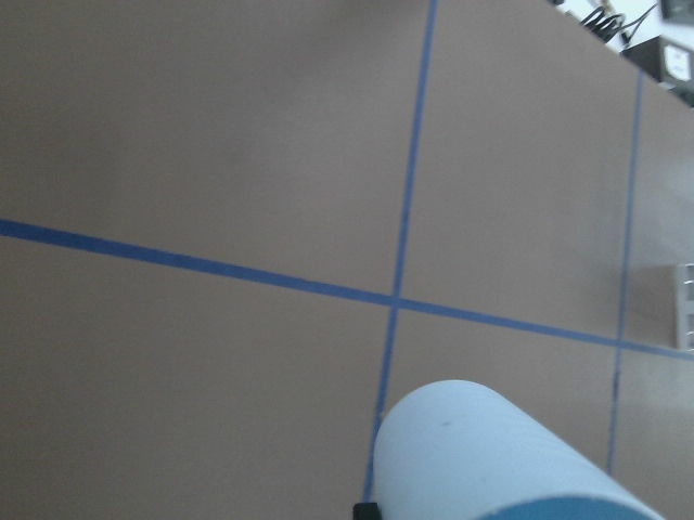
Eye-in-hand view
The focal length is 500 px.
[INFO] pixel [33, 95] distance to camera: 32.5cm
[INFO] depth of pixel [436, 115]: 51.9cm
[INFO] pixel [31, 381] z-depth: 31.6cm
